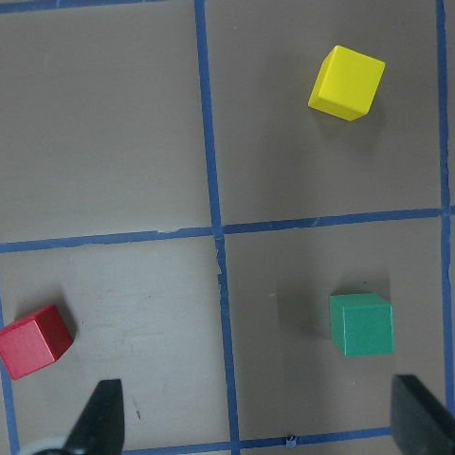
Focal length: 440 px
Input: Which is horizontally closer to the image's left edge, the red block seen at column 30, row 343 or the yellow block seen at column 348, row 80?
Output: The red block
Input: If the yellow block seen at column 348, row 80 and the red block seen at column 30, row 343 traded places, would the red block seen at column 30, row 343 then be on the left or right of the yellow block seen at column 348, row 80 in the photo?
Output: Right
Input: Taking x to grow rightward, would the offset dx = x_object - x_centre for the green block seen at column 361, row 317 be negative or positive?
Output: Positive
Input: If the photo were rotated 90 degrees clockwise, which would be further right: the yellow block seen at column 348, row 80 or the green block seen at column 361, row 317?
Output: The yellow block
